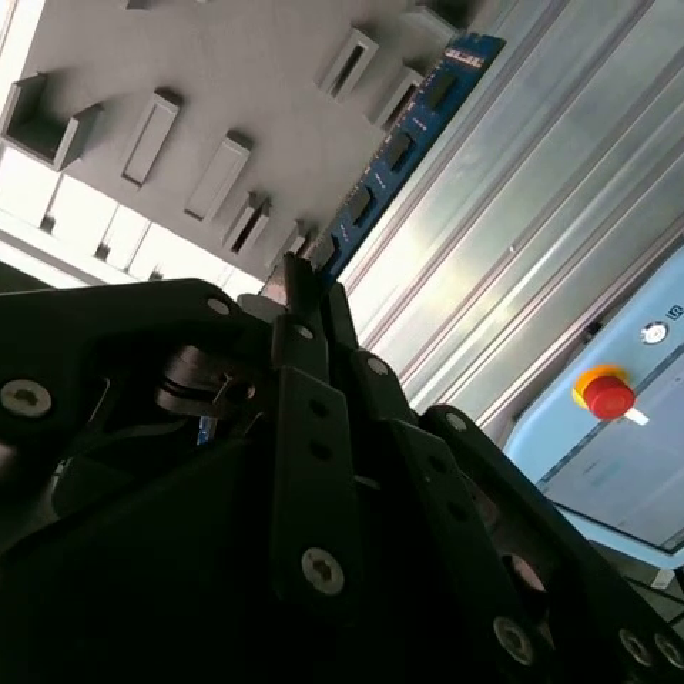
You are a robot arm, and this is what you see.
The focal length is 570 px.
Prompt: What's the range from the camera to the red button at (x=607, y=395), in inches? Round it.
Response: 15 in

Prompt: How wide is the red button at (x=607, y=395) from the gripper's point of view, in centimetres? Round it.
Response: 3 cm

